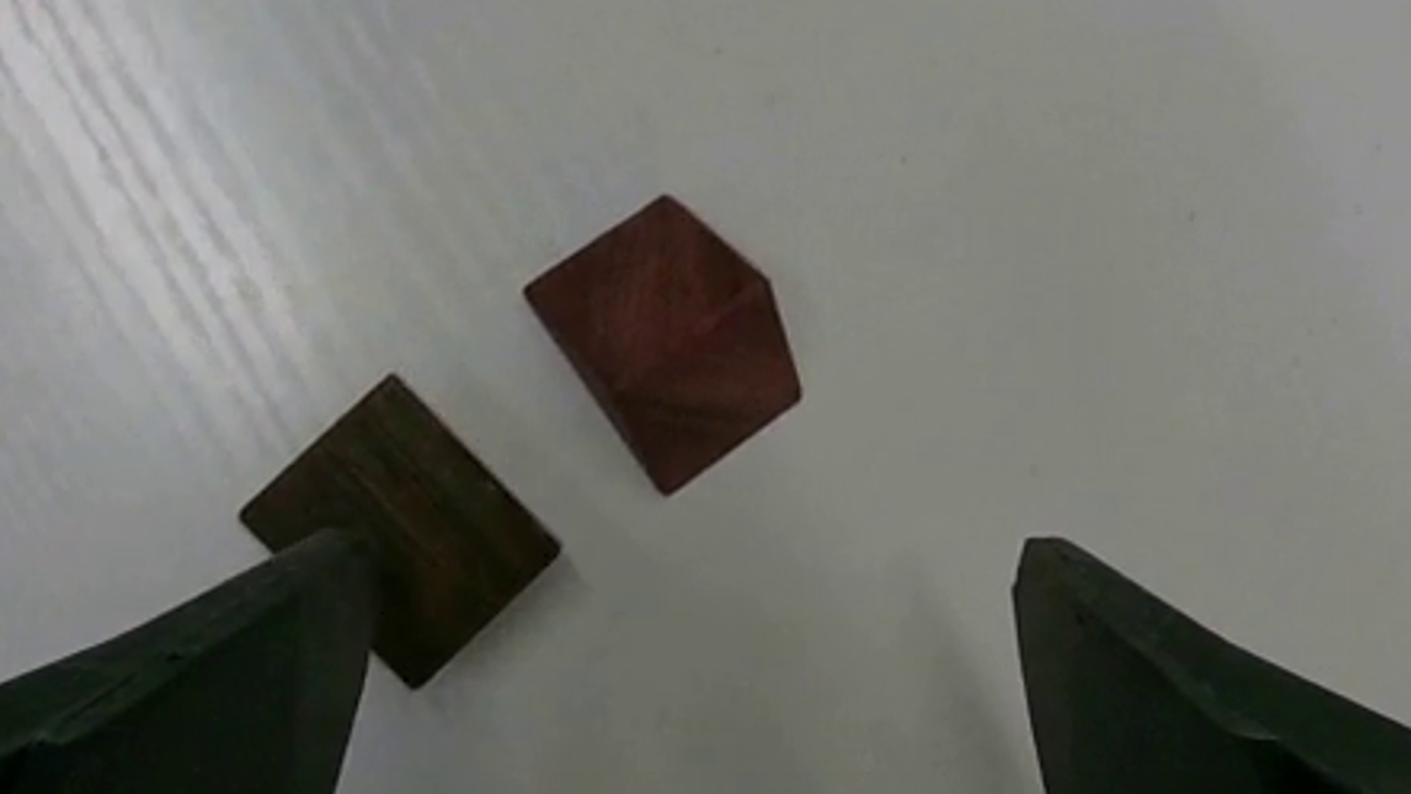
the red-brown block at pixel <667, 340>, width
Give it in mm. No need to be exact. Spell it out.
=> thirty-one millimetres
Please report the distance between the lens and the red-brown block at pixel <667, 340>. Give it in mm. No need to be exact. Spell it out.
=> one hundred ninety millimetres
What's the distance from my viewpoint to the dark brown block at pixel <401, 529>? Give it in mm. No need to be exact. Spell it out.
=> one hundred seventy-seven millimetres
